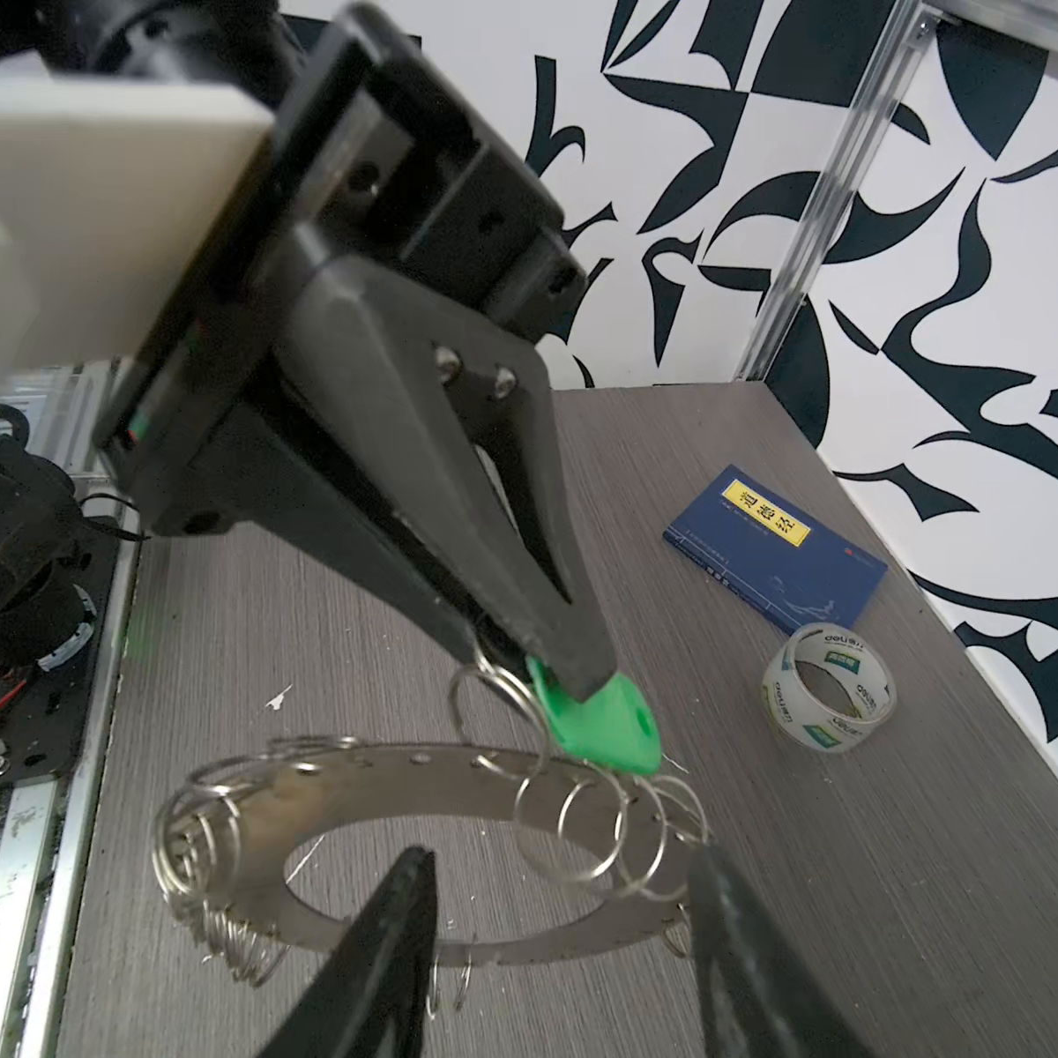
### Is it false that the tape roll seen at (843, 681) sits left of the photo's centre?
yes

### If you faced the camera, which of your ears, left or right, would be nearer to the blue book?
left

